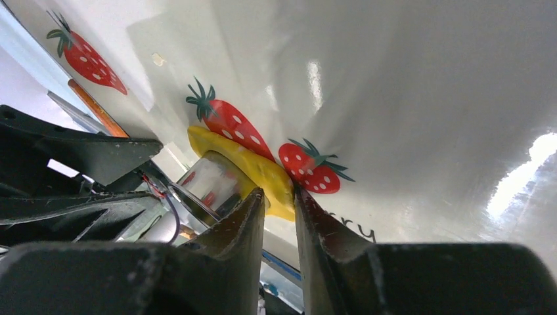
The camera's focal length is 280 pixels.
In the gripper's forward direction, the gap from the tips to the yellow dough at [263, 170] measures 5 millimetres.
